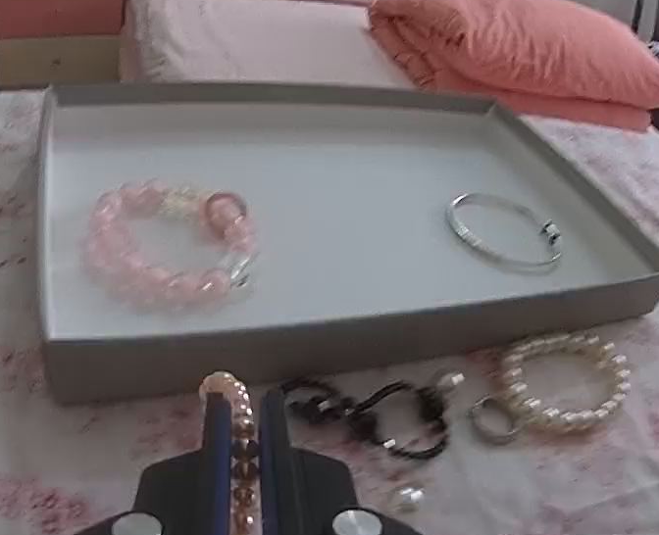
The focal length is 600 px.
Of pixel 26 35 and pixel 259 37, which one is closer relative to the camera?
pixel 259 37

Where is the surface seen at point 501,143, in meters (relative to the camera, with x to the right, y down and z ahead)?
(0.132, -0.093, 0.439)

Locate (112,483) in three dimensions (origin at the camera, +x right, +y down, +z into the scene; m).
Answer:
(-0.070, 0.073, 0.182)

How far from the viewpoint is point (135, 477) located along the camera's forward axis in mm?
187

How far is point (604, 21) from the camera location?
138.2 centimetres

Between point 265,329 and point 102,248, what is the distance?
0.324 feet

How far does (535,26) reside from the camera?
125.5 centimetres

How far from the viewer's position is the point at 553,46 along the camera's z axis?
1.243 m

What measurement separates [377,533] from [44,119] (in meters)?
0.293

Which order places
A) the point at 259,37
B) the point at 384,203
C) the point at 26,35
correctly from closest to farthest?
the point at 384,203, the point at 259,37, the point at 26,35

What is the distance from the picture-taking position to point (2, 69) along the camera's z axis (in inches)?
66.26

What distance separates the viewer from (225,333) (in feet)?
0.657

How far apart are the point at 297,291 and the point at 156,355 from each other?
0.304 ft

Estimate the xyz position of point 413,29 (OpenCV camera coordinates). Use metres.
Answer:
(0.225, -0.597, 1.439)

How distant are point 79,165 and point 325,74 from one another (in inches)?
41.76

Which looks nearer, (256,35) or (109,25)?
(256,35)

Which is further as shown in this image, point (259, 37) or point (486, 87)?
point (259, 37)

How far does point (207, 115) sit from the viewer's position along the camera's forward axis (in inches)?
14.37

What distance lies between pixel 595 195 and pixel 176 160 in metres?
0.266

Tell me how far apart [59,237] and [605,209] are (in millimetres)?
322

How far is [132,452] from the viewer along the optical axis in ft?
0.636

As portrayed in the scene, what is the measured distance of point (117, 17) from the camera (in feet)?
5.627

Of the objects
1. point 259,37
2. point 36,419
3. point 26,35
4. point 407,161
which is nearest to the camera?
point 36,419
